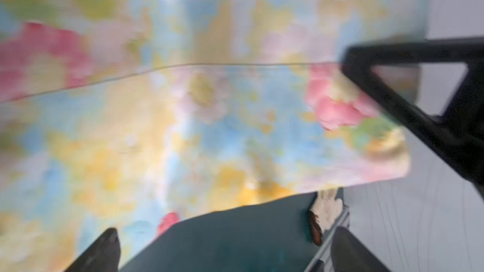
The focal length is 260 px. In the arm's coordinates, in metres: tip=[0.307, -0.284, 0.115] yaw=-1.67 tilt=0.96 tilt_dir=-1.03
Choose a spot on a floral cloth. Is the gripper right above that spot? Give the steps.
Floral cloth: pixel (105, 43)
Spot straight below the gripper: (109, 196)
Gap right in the picture ≈ -0.007 m
Gap up in the picture ≈ 0.084 m
Picture right, in the arm's axes = (cos(yaw), sin(yaw)) = (cos(-1.67), sin(-1.67)) = (-0.099, -0.995)
Picture up, in the arm's axes = (-sin(yaw), cos(yaw)) = (0.995, -0.099)
Move = gap right × picture right + gap up × picture up = -0.007 × (-0.099, -0.995) + 0.084 × (0.995, -0.099) = (0.084, -0.001) m
New position = tip + move = (0.307, -0.284) + (0.084, -0.001) = (0.391, -0.285) m
Length of the move = √(0.084² + (-0.001)²) = 0.084 m
Lined up (within 0.02 m)? 0.084 ≥ 0.02, so no
